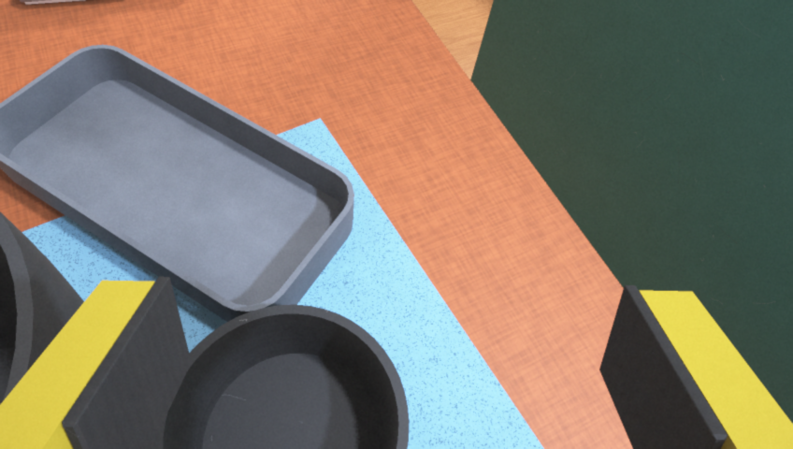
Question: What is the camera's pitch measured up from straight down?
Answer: 31°

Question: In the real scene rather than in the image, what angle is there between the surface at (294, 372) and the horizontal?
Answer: 0°

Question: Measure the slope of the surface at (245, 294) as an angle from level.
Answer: 0°

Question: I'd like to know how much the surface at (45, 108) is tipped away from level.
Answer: 90°

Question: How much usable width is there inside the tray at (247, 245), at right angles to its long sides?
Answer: 9.2 centimetres

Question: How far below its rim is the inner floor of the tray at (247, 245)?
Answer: 2.7 centimetres

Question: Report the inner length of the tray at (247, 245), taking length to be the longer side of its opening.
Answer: 19.9 centimetres

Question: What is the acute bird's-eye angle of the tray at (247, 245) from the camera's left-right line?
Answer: 31°

